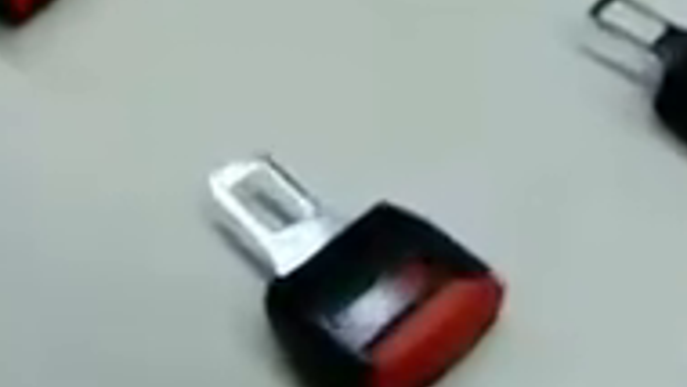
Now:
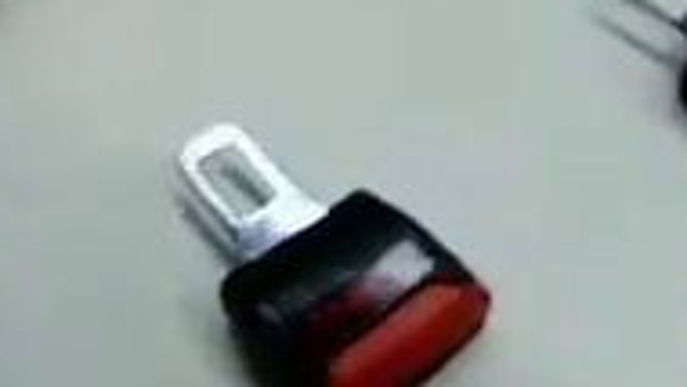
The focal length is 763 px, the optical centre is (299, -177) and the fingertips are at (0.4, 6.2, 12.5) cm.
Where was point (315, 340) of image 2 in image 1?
[352, 335]
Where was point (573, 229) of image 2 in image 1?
[569, 233]
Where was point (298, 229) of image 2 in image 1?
[327, 242]
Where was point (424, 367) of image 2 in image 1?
[453, 354]
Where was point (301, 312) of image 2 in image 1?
[337, 312]
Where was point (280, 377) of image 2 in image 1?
[320, 374]
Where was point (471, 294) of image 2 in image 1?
[489, 287]
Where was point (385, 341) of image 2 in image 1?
[415, 332]
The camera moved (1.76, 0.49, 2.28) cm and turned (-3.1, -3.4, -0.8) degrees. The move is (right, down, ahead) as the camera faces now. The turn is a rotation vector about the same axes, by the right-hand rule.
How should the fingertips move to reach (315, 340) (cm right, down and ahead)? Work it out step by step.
Same point in image 1: (352, 335)
Lens distortion: too large to triangulate
Depth by eye ≈ 13.3 cm
Right of the camera ≈ 0.3 cm
Down from the camera ≈ 10.8 cm
From the fingertips = (right, down, depth) − fingertips = (0.3, 10.8, 13.3) − (0.4, 6.2, 12.5) = (-0.1, 4.6, 0.8) cm
Is that point where the fingertips would close? no
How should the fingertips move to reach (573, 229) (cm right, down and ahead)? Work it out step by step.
Same point in image 1: (569, 233)
Lens distortion: too large to triangulate
Depth by eye ≈ 17.6 cm
Right of the camera ≈ 7.4 cm
Down from the camera ≈ 11.0 cm
From the fingertips = (right, down, depth) − fingertips = (7.4, 11.0, 17.6) − (0.4, 6.2, 12.5) = (7.0, 4.8, 5.1) cm
Is that point where the fingertips would close? no
